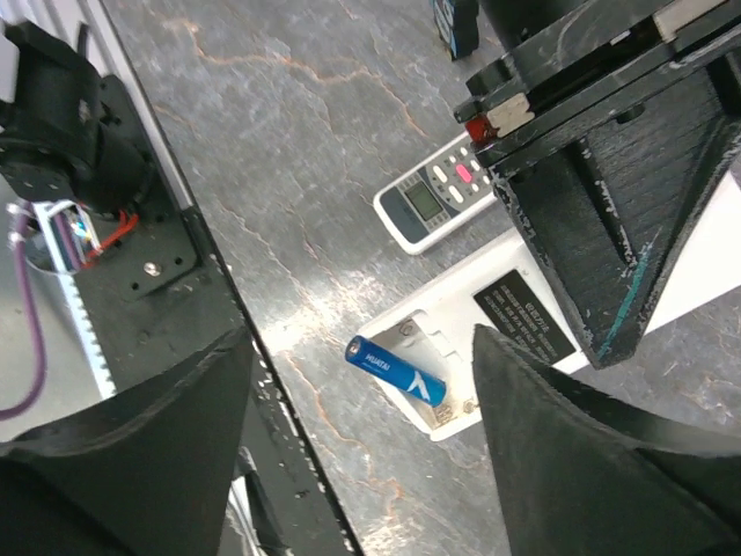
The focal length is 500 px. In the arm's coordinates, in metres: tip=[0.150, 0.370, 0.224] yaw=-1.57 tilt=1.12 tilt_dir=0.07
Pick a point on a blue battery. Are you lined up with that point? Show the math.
Blue battery: pixel (366, 353)
Spot straight below the gripper: (373, 345)
Offset right in the picture: about -0.002 m
Offset up in the picture: about -0.003 m
Picture right, in the arm's axes = (cos(yaw), sin(yaw)) = (cos(-1.57), sin(-1.57)) = (0.001, -1.000)
Picture up, in the arm's axes = (-sin(yaw), cos(yaw)) = (1.000, 0.001)
Move = offset right * picture right + offset up * picture up = -0.002 * (0.001, -1.000) + (-0.003) * (1.000, 0.001) = (-0.003, 0.002) m
Goal = tip + move = (0.150, 0.370) + (-0.003, 0.002) = (0.147, 0.372) m
Distance to move = sqrt((-0.003)^2 + 0.002^2) = 0.004 m
Lined up (within 0.02 m)? 0.004 < 0.02, so yes
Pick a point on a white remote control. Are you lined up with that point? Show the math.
White remote control: pixel (438, 194)
Spot straight below the gripper: (373, 345)
Offset right in the picture: about 0.024 m
Offset up in the picture: about 0.122 m
Picture right, in the arm's axes = (cos(yaw), sin(yaw)) = (cos(-1.57), sin(-1.57)) = (0.001, -1.000)
Picture up, in the arm's axes = (-sin(yaw), cos(yaw)) = (1.000, 0.001)
Move = offset right * picture right + offset up * picture up = 0.024 * (0.001, -1.000) + 0.122 * (1.000, 0.001) = (0.122, -0.024) m
Goal = tip + move = (0.150, 0.370) + (0.122, -0.024) = (0.272, 0.346) m
Distance to move = sqrt(0.122^2 + (-0.024)^2) = 0.124 m
Lined up (within 0.02 m)? 0.124 >= 0.02, so no
